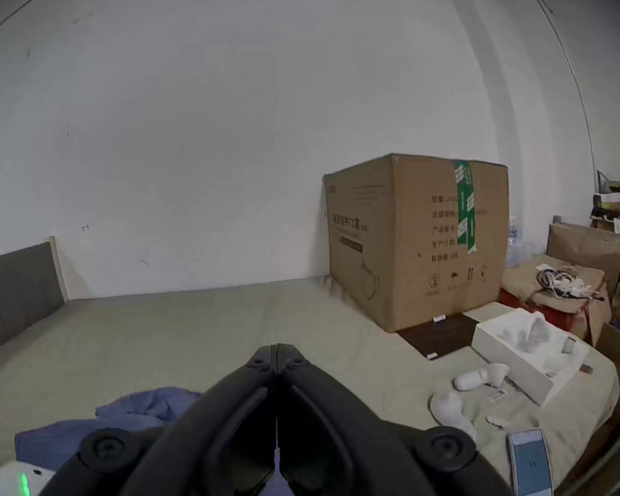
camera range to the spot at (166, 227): 40 inches.
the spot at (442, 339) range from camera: 23 inches.
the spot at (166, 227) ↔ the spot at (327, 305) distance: 32 inches.
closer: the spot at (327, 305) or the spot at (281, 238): The spot at (327, 305).
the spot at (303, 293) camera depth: 40 inches.
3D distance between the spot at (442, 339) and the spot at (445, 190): 16 inches.
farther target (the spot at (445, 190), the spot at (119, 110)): The spot at (119, 110).
